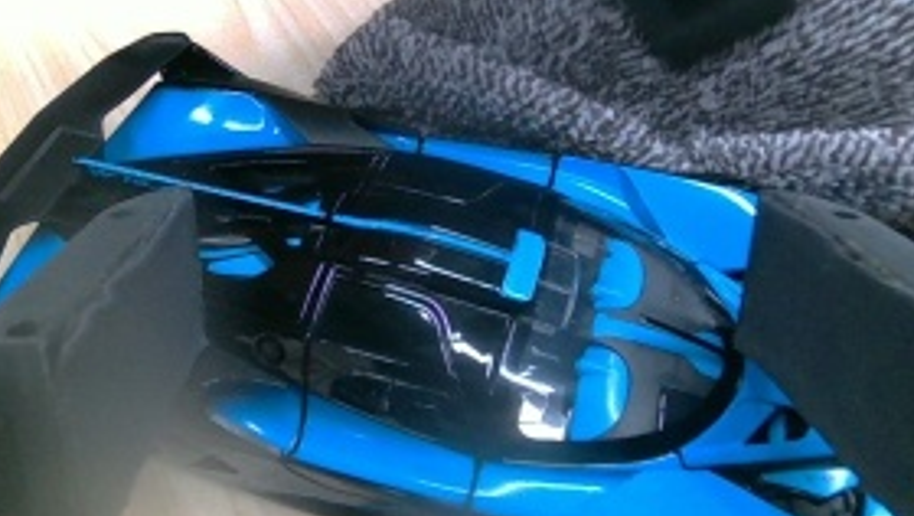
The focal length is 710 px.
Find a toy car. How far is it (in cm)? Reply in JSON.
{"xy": [471, 364], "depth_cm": 9.3}
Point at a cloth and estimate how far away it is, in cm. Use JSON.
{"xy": [902, 106], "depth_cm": 11.2}
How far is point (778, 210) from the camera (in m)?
0.079
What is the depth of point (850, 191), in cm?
11.3
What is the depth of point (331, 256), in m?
0.101
